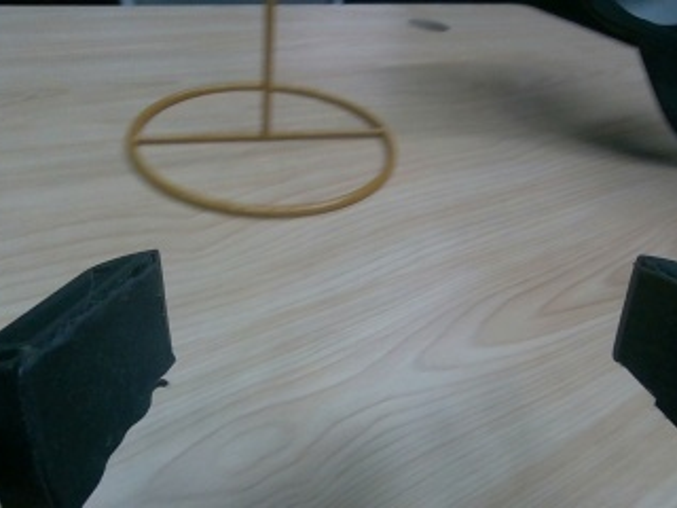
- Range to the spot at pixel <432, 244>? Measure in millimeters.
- About 223 millimeters
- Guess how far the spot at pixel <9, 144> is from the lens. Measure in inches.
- About 9.7 inches
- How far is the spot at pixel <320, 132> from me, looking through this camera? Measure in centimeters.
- About 29.2 centimeters
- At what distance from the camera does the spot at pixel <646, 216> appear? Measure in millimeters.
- About 267 millimeters
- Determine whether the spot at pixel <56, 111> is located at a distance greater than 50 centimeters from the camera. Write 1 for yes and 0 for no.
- 0
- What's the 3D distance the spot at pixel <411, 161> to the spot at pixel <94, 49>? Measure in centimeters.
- About 27.3 centimeters
